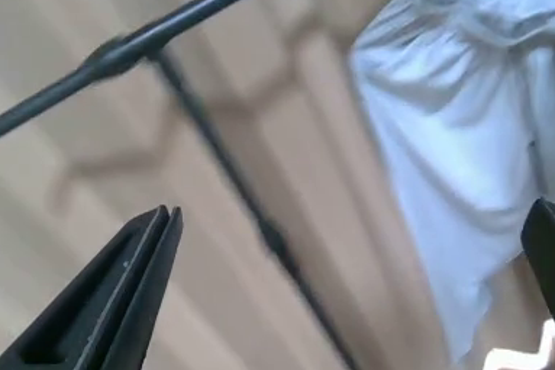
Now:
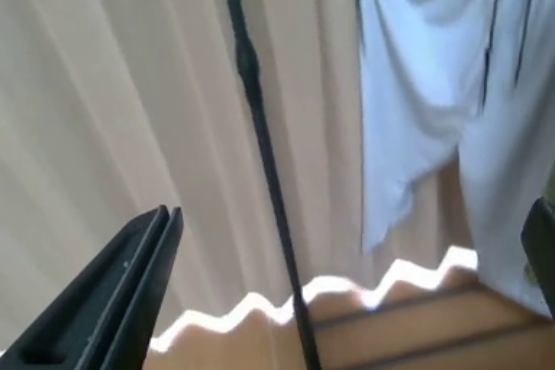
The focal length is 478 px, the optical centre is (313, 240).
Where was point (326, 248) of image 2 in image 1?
[410, 361]
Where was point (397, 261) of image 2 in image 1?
[492, 352]
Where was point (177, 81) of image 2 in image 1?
[210, 257]
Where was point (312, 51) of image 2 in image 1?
[337, 184]
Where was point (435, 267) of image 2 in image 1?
[536, 349]
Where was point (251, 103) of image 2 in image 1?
[294, 277]
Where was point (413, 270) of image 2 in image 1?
[513, 357]
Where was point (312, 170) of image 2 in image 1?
[371, 293]
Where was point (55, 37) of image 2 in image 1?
[84, 256]
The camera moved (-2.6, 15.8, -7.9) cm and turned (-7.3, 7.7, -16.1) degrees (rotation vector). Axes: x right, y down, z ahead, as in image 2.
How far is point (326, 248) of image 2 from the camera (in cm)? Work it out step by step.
In image 1: (410, 361)
Lens distortion: small
Corrected for the turn = (410, 361) rotated by (7.3, -7.7, 16.1) degrees = (316, 310)
Disparity in y = 310 - 248 = 62 px
Pixels from centre = 310 - 240 = 70 px
Depth = (focal length · move down - pixels from centre · move ahead) / disparity = (478 · 15.8 - 70 · (-7.9)) / 62 = (7552.4 - (-553)) / 62 = 8105.4 / 62 = 130.7 cm
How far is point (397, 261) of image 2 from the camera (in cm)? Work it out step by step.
In image 1: (492, 352)
Lens distortion: small
Corrected for the turn = (492, 352) rotated by (7.3, -7.7, 16.1) degrees = (392, 321)
Disparity in y = 321 - 261 = 60 px
Pixels from centre = 321 - 240 = 81 px
Depth = (focal length · move down - pixels from centre · move ahead) / disparity = (478 · 15.8 - 81 · (-7.9)) / 60 = (7552.4 - (-639.9)) / 60 = 8192.3 / 60 = 136.5 cm
